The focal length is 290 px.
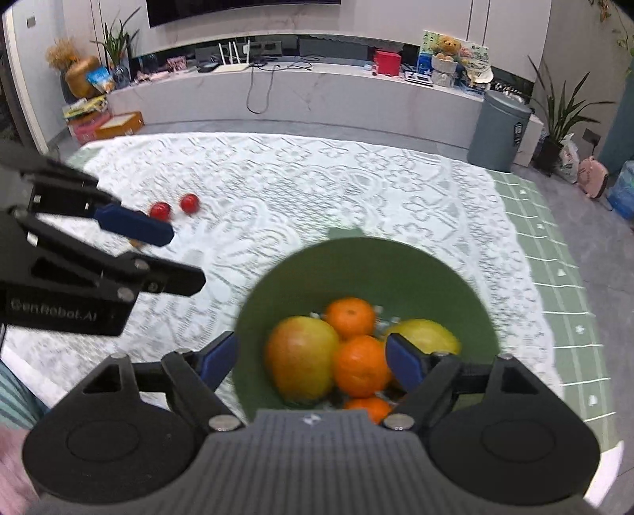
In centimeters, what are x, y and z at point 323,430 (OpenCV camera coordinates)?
(0.2, 3.1, 5.0)

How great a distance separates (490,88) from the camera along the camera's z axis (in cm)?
121.4

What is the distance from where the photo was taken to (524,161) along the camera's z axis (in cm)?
132.7

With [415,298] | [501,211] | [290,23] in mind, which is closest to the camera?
[415,298]

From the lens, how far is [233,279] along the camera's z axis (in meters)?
0.326

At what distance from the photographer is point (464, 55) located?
1149mm

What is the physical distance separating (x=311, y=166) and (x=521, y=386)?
0.460 metres

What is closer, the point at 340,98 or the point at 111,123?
the point at 340,98

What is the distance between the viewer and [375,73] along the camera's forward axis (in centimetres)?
130.7

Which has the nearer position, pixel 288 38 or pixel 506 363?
pixel 506 363

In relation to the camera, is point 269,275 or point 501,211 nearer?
point 269,275

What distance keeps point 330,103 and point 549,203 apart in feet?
4.197

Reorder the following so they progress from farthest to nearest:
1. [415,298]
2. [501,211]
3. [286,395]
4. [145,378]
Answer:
[501,211] > [415,298] > [286,395] > [145,378]

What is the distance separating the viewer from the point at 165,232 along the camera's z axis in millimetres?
173

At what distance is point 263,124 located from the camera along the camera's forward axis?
4.949ft

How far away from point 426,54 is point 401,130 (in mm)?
501

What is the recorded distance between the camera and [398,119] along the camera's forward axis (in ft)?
4.558

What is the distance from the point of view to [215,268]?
13.16 inches

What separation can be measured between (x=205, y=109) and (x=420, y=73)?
4.174ft

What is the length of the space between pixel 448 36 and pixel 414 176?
139.1cm

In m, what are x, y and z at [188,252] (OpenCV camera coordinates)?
(-0.154, -0.018, 0.349)

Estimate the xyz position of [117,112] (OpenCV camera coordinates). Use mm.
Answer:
(-1392, -1108, 1576)

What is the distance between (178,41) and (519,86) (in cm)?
216.8
